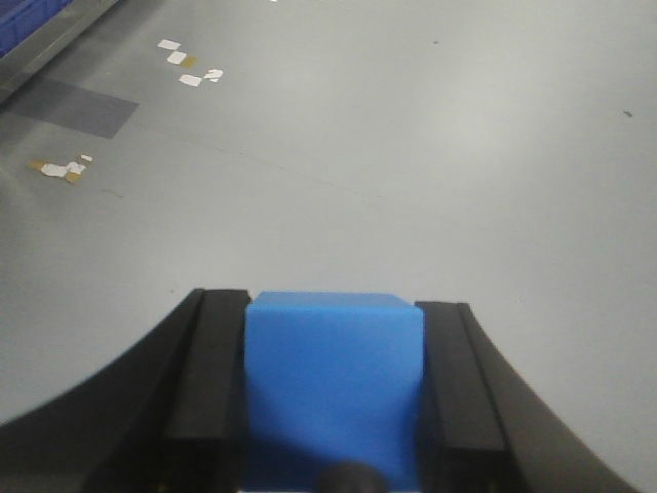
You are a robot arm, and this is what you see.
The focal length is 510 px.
est. distance point <542, 408> to the blue block located at <334, 390> - 3.4 centimetres
distance camera to the blue block located at <334, 390> - 9.2 centimetres
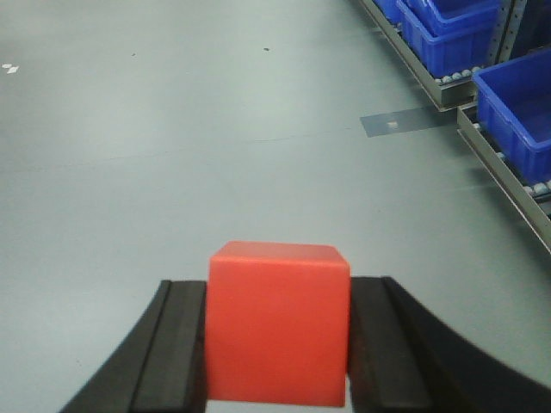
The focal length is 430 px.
est. distance the red block located at <277, 331> to point <395, 307> - 3.0 centimetres
distance camera to the red block located at <277, 331> - 11.0 centimetres
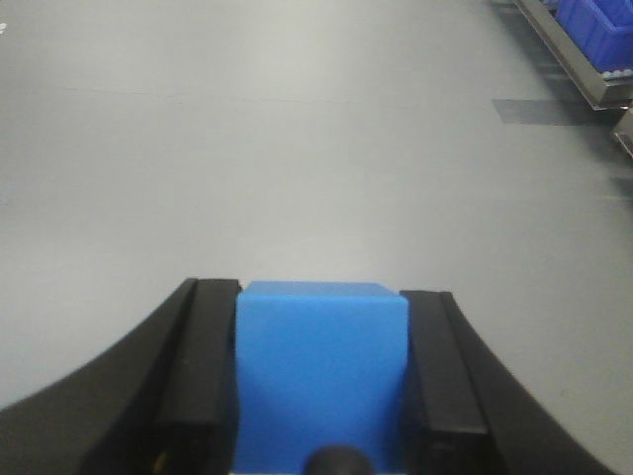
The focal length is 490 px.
est. distance the sky-blue block located at <322, 366> to point <180, 445> - 3.3 centimetres
distance camera to point <146, 65> - 185.9 centimetres
